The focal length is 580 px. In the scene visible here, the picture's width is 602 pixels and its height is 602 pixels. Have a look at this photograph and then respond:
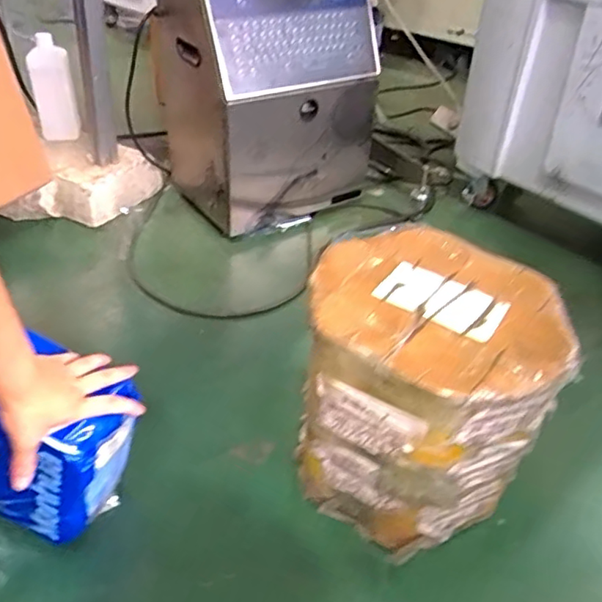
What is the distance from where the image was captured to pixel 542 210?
1.329 m

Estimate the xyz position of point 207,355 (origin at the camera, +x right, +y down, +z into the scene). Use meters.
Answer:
(-0.161, 0.095, 0.999)

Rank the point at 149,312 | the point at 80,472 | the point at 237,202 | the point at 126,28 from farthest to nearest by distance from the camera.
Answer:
the point at 126,28
the point at 237,202
the point at 149,312
the point at 80,472

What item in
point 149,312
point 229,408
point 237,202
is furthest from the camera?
point 237,202

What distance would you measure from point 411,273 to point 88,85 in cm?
84.5

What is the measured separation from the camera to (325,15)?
1.107 m

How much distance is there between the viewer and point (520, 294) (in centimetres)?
65.4

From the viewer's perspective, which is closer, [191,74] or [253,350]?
[253,350]

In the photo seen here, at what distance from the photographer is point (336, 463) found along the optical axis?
0.678 meters

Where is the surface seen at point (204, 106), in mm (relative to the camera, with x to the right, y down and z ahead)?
(-184, -373, 1110)

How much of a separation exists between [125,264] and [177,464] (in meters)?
0.483

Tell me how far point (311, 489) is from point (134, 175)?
33.52 inches

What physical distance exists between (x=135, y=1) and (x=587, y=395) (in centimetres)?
208.1

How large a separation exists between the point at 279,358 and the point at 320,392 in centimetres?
34.3

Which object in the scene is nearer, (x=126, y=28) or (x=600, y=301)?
(x=600, y=301)

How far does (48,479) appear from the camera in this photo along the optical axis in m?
0.597

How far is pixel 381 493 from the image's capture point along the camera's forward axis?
65.7cm

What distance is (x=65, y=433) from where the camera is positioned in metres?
0.569

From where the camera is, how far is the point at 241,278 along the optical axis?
1.158m

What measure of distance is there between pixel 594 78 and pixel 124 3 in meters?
1.806

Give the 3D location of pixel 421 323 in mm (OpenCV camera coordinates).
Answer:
(126, 24, 604)

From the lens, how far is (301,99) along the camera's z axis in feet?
3.696

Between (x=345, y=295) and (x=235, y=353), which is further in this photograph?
(x=235, y=353)
